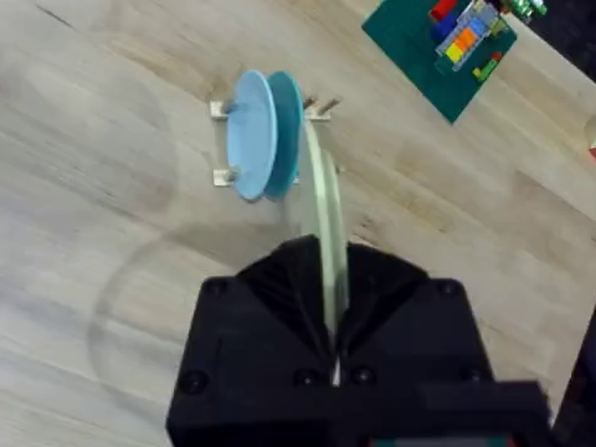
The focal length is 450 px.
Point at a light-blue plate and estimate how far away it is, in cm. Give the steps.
Position in the image: (252, 130)
Edge pixels: (252, 71), (252, 200)
Apparent size = 200 - 71 = 129 px
True size ≈ 11.1 cm
Distance = focal length × true size / apparent size = 450 × 11.1 / 129 = 38.7 cm
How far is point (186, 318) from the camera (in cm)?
44.8
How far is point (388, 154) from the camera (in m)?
0.530
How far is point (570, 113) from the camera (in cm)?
63.1
